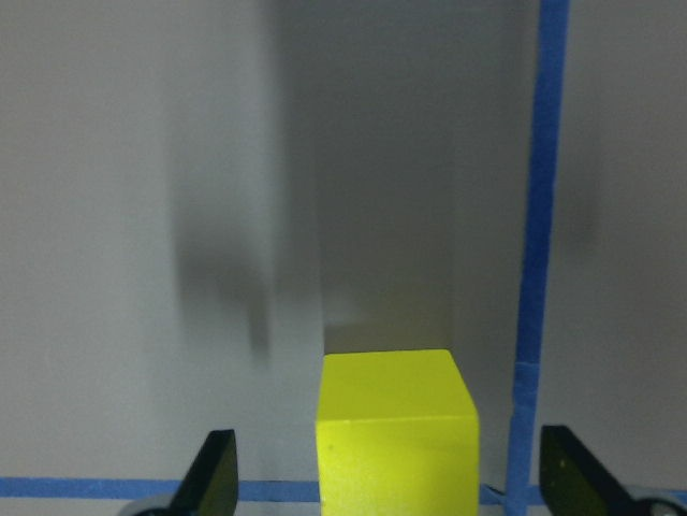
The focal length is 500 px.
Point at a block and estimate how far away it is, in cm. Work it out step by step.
Pixel: (397, 427)
Opposite edges: (316, 432), (478, 432)
Size in pixels = 478 - 316 = 162 px
Real size ≈ 4.9 cm
Distance from the camera = focal length · real size / size in pixels = 500 · 4.9 / 162 = 15.1 cm
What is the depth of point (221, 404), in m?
0.203
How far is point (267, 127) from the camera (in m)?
0.178
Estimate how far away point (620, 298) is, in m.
0.190
